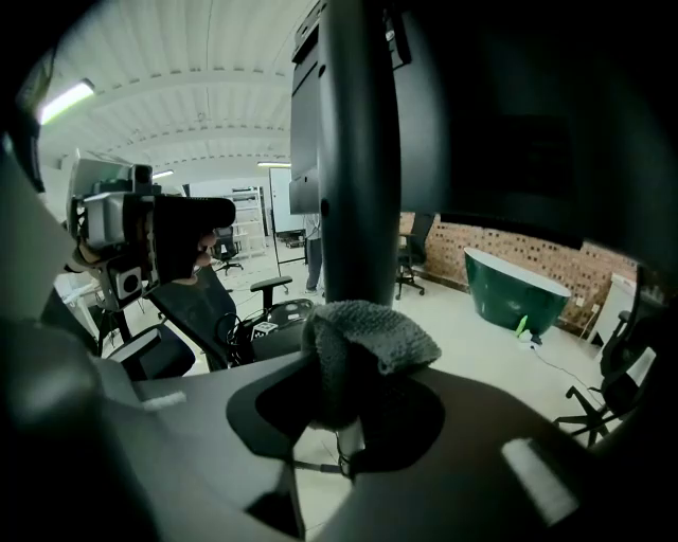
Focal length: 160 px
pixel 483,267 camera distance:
126.4cm
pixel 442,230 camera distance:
209.7cm
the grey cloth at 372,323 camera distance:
8.8cm
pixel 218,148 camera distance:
263.4cm
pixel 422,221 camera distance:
178.7cm
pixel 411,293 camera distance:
209.9cm
